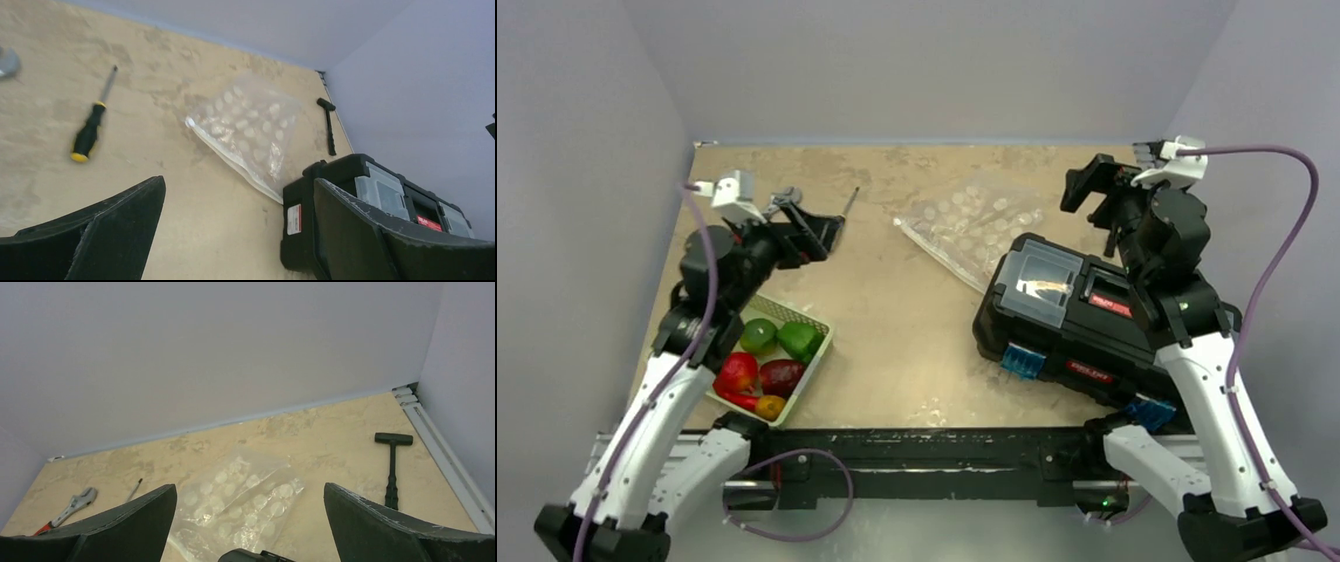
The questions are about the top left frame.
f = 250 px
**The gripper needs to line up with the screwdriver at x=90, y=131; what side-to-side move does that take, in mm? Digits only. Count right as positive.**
-231

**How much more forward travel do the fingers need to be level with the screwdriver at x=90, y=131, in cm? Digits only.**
17.8

